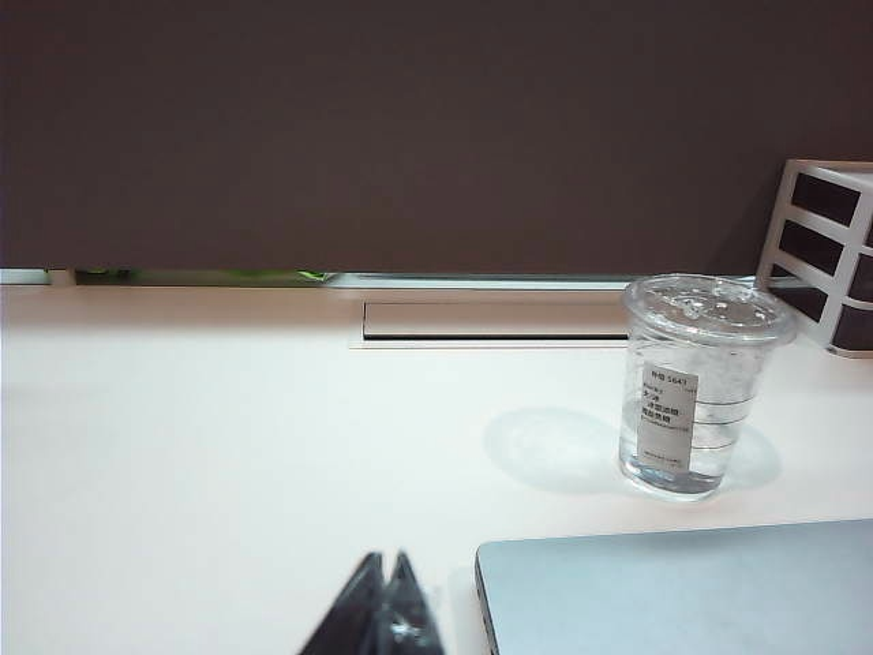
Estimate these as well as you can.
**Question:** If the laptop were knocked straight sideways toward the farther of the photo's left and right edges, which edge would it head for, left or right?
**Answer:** left

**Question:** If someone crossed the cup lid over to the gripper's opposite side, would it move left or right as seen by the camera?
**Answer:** left

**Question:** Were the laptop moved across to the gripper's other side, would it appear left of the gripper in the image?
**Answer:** yes

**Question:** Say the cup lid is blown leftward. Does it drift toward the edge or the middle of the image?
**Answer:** the middle

